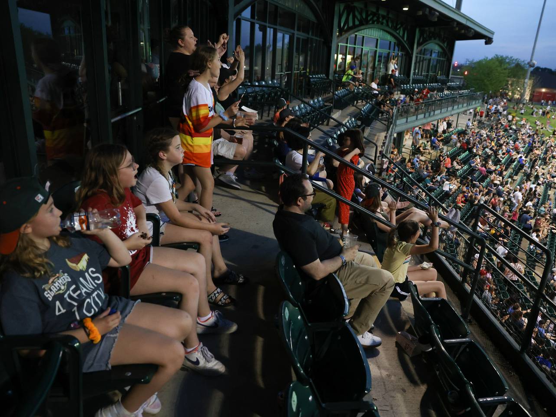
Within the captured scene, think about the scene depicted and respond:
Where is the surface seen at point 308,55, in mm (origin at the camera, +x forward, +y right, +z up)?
(16065, 1145, 5688)

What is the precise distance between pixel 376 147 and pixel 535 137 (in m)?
49.6

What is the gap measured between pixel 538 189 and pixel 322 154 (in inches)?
1159

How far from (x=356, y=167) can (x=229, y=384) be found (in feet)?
9.19

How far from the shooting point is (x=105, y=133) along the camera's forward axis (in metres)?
3.73

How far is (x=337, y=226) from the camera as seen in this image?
6.03 metres

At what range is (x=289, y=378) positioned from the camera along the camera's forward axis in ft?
9.37

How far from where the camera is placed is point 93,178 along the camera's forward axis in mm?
2398

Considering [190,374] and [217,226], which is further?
[217,226]

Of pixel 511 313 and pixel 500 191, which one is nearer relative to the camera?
pixel 511 313

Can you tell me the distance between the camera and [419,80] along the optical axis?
30865 mm

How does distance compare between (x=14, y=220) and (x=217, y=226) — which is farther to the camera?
(x=217, y=226)

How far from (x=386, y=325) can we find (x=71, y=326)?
2.86 metres

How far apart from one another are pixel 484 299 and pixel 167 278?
4.48 m

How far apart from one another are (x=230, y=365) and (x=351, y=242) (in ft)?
5.53

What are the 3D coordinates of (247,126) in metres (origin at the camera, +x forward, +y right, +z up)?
(4.47, -0.31, 0.85)

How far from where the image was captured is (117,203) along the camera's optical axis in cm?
242

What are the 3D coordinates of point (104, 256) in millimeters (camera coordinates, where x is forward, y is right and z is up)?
(2169, -856, -240)

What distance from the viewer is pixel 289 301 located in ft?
9.24

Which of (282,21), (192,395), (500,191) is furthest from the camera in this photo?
(500,191)

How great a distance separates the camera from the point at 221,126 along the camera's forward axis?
4356 mm

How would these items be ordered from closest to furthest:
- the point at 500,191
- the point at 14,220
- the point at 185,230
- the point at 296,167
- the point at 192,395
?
the point at 14,220
the point at 192,395
the point at 185,230
the point at 296,167
the point at 500,191

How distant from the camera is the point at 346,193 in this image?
18.9ft
